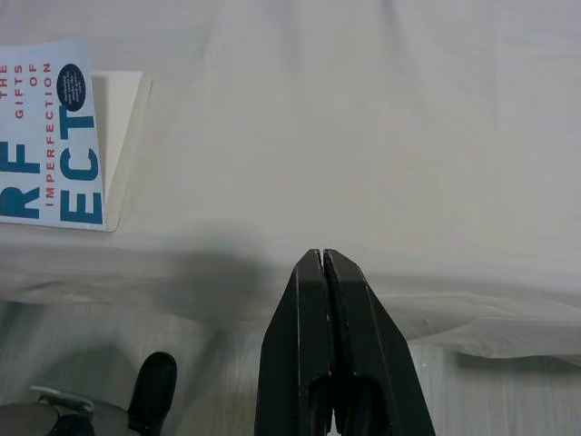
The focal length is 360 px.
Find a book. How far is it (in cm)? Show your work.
Location: (71, 120)
Edges: (62, 226), (77, 42)
Size in the image = √((77 - 62)² + (226 - 42)²) = 185 px
Actual size ≈ 14.8 cm
Depth = focal length · actual size / size in the image = 360 · 14.8 / 185 = 28.8 cm
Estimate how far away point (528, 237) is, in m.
0.279
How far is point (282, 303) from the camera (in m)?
0.083
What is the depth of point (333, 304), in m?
0.082
